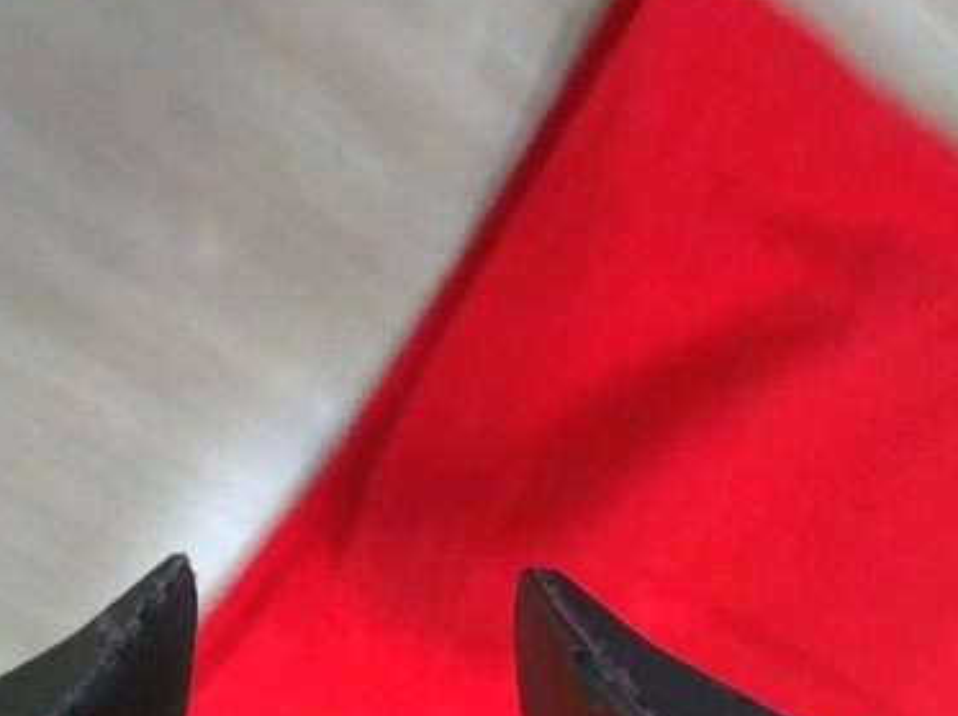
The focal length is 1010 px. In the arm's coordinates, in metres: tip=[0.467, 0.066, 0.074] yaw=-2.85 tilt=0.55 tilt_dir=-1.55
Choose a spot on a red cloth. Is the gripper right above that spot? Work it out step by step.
Red cloth: pixel (769, 370)
Going straight down, the gripper lands at: (315, 455)
Gap right in the picture ≈ 0.097 m
Gap up in the picture ≈ 0.015 m
Picture right, in the arm's axes = (cos(yaw), sin(yaw)) = (cos(-2.85), sin(-2.85)) = (-0.958, -0.287)
Picture up, in the arm's axes = (-sin(yaw), cos(yaw)) = (0.287, -0.958)
Move = gap right · picture right + gap up · picture up = 0.097 · (-0.958, -0.287) + 0.015 · (0.287, -0.958) = (-0.089, -0.042) m
Target = tip + move = (0.467, 0.066) + (-0.089, -0.042) = (0.378, 0.024) m
Distance to move = √((-0.089)² + (-0.042)²) = 0.098 m
Lined up (within 0.02 m)? 0.098 ≥ 0.02, so no
